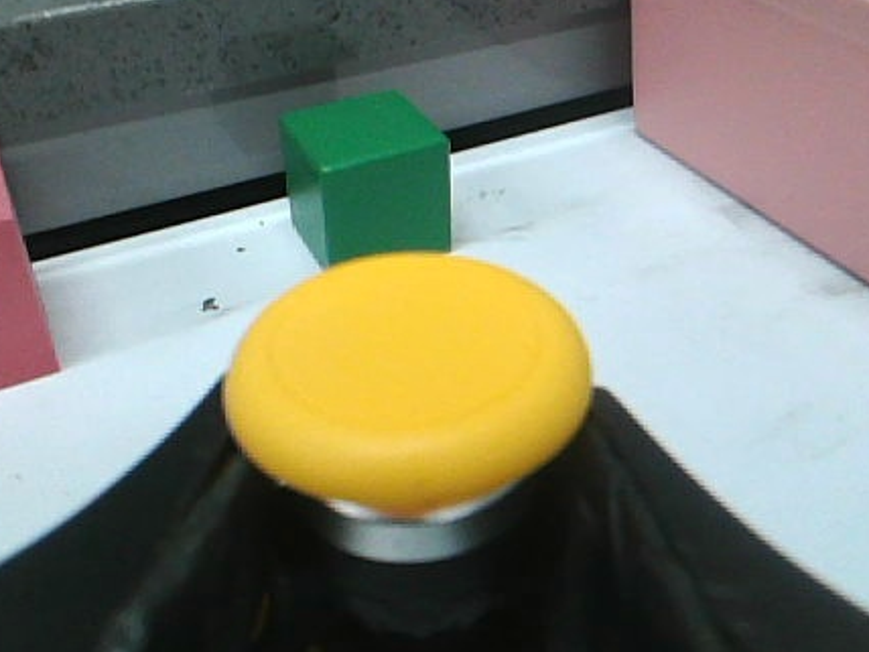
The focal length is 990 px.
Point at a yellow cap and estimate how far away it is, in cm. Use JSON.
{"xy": [413, 380], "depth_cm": 9.8}
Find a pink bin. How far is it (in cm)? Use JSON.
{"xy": [855, 25], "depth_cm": 31.0}
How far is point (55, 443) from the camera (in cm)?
29.6
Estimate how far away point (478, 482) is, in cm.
9.1
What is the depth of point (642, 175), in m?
0.41
